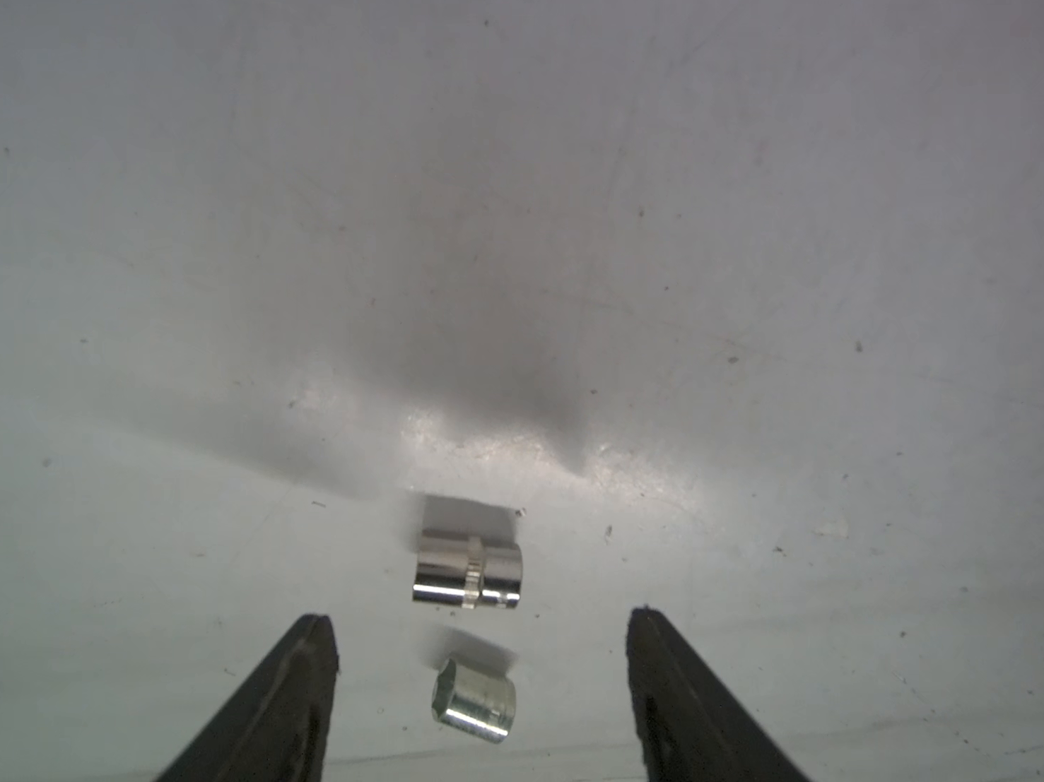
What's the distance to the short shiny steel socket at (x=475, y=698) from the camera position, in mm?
Close to 134 millimetres.
